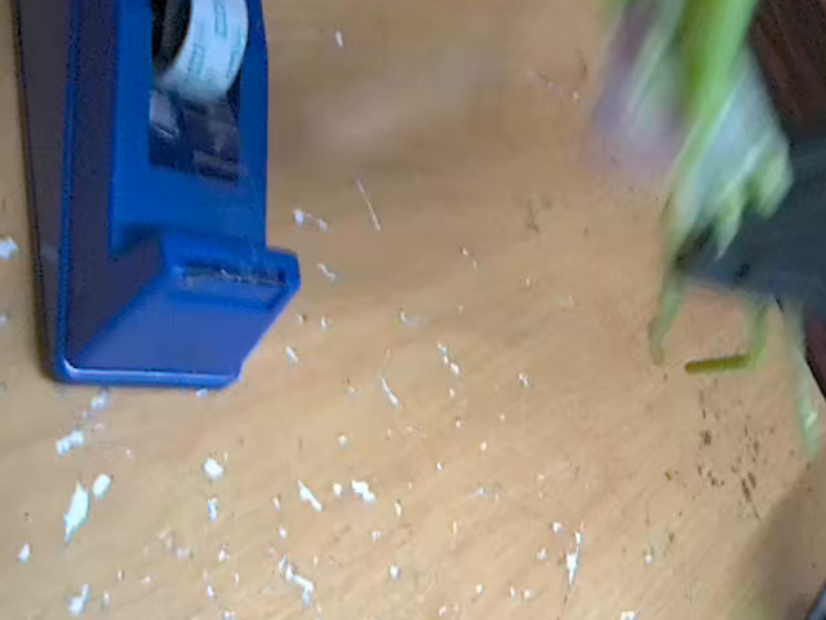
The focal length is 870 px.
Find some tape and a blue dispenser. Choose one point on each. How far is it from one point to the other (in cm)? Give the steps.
Tape: at (201, 10), depth: about 26.4 cm
Blue dispenser: at (167, 284), depth: about 24.3 cm
Difference across the image: about 7.9 cm
Depth difference = 26.4 - 24.3 = 2.1 cm
Distance = sqrt(difference across the image^2 + depth difference^2) = sqrt(7.9^2 + 2.1^2) = 8.2 cm
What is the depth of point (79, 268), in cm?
26.0
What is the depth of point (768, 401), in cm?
64.7
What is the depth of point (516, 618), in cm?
37.7
